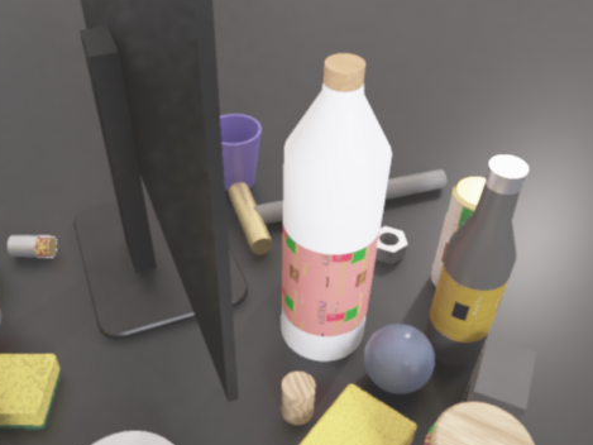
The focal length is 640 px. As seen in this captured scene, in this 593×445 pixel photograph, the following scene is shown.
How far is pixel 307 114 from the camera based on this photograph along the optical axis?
0.507 meters

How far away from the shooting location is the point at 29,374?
593mm

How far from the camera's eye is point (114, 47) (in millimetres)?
556

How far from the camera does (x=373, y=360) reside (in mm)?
598

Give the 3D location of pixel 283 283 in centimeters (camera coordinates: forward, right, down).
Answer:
(62.1, -1.2, 6.0)

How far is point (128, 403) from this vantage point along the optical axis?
0.607 meters

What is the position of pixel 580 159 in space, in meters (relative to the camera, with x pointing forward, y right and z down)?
(0.924, 0.402, -0.088)

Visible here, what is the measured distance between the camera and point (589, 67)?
1.125 meters

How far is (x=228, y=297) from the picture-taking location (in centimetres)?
38.4

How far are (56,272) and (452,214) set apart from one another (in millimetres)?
453

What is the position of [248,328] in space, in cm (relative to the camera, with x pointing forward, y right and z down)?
(68.1, -5.2, 11.4)

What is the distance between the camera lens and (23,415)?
1.857 ft

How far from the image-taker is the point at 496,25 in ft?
4.071

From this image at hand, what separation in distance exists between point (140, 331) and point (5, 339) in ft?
0.475
